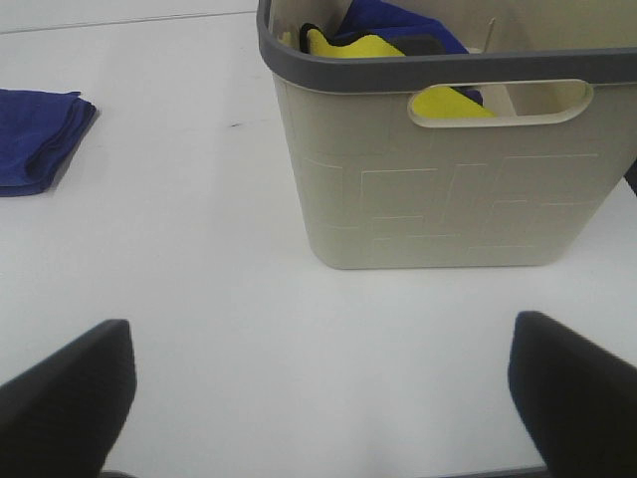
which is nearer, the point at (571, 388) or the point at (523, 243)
The point at (571, 388) is nearer the lens.
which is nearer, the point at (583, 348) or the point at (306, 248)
The point at (583, 348) is nearer the lens.
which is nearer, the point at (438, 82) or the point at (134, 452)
The point at (438, 82) is nearer the lens.
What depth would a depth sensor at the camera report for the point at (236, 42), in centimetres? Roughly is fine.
It's 66 cm away.
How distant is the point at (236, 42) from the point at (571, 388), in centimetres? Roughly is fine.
About 64 cm.
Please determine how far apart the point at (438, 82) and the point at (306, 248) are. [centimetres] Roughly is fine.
That's roughly 23 cm.
